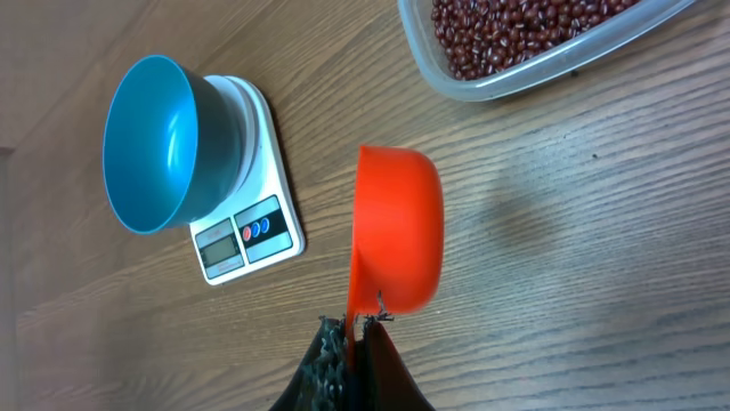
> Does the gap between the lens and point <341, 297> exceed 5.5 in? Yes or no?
yes
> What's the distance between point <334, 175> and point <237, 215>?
120 mm
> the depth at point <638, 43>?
230 mm
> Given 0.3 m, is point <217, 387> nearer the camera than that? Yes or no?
no
